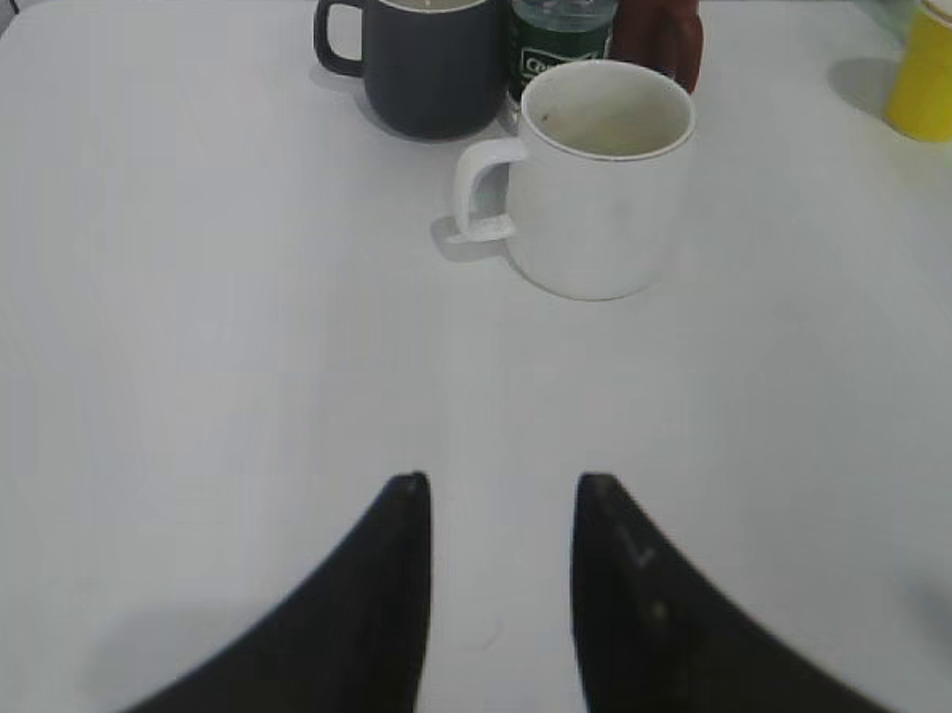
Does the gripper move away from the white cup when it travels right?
no

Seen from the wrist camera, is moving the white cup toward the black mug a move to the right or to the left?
left

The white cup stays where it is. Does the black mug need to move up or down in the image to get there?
down

